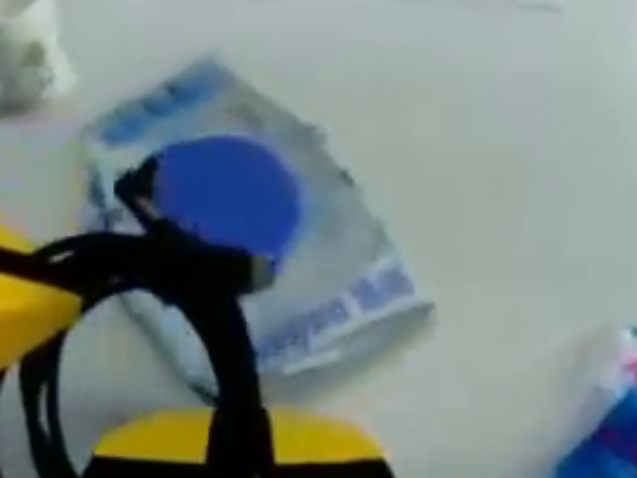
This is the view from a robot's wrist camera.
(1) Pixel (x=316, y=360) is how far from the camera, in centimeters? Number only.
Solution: 18.3
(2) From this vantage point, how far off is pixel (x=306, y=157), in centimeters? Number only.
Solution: 26.2
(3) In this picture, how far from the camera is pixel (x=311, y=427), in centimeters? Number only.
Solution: 9.8
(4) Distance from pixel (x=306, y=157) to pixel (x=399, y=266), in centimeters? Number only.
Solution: 8.1
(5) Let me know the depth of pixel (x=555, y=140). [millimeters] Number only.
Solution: 278
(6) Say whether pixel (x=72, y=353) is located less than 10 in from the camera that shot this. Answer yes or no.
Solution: Yes
